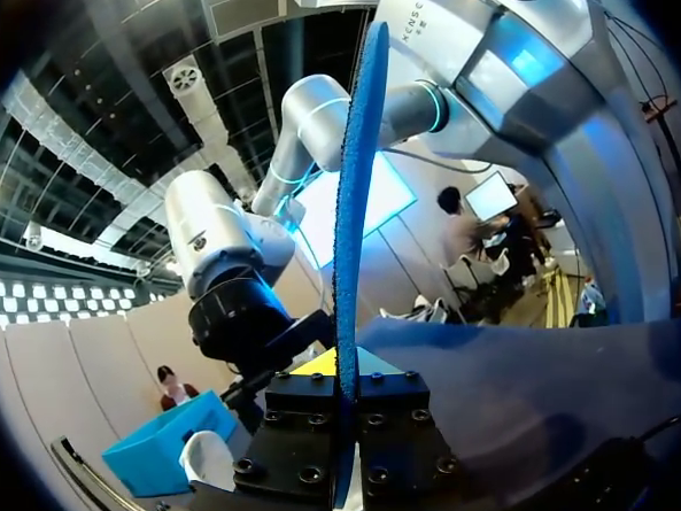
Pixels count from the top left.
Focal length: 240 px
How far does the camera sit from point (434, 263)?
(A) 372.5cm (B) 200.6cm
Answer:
(B) 200.6cm
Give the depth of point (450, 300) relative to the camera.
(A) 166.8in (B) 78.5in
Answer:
(B) 78.5in
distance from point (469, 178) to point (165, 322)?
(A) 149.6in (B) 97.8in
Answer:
(A) 149.6in
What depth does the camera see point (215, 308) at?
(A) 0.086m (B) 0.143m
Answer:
(B) 0.143m
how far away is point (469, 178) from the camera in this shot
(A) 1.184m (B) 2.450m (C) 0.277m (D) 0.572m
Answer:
(B) 2.450m
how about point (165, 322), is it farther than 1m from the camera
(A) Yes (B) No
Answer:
(A) Yes
